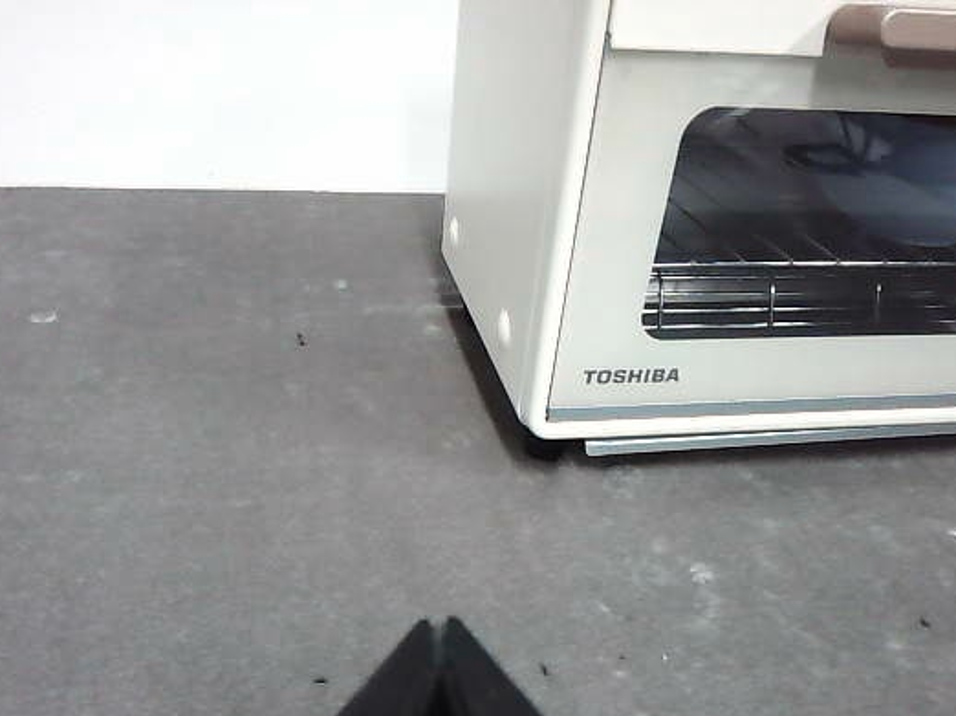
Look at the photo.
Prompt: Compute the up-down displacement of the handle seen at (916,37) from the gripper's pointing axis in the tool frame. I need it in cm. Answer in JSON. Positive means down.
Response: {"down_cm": -9.7}

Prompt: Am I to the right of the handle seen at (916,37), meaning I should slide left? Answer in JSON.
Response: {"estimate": false}

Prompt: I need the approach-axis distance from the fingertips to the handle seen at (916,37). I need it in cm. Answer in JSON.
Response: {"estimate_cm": 17.7}

